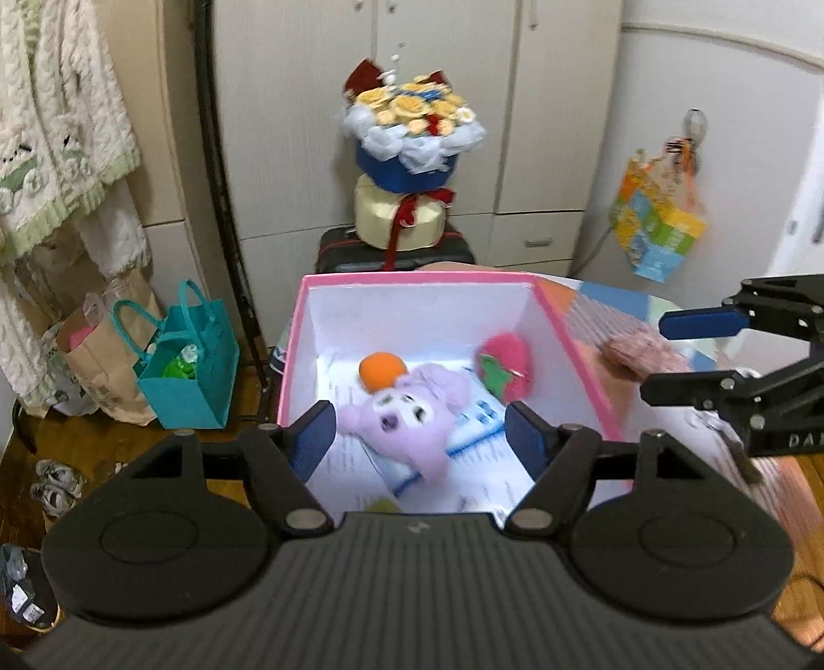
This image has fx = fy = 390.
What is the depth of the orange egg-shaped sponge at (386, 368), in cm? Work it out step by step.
Real size ≈ 3.9 cm
Endpoints: (361, 378), (403, 362)
Size in the image = √((403 - 361)² + (378 - 362)²) = 45 px
Depth = focal length × real size / size in the image = 390 × 3.9 / 45 = 33.8 cm
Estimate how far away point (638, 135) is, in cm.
85.1
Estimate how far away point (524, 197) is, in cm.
104.1
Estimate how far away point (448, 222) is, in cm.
102.1
